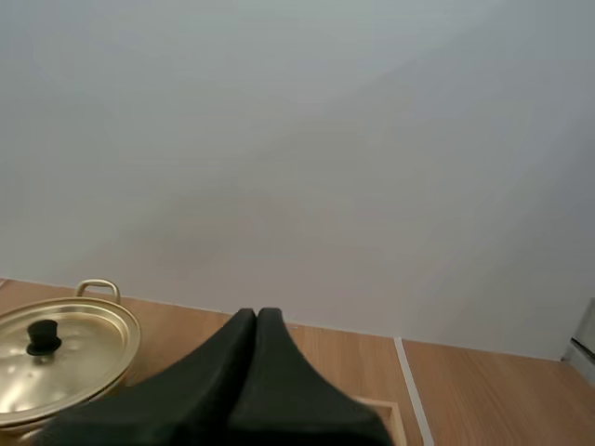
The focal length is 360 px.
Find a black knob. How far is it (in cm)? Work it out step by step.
Position in the image: (42, 332)
Edges: (44, 320), (44, 355)
Size in the image = 355 - 320 = 35 px
Real size ≈ 3.2 cm
Distance = focal length * real size / size in the image = 360 * 3.2 / 35 = 32.9 cm
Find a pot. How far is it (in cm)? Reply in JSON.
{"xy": [69, 348], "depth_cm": 34.7}
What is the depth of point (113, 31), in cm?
41.9
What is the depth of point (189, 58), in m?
0.426
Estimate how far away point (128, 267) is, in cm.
54.6
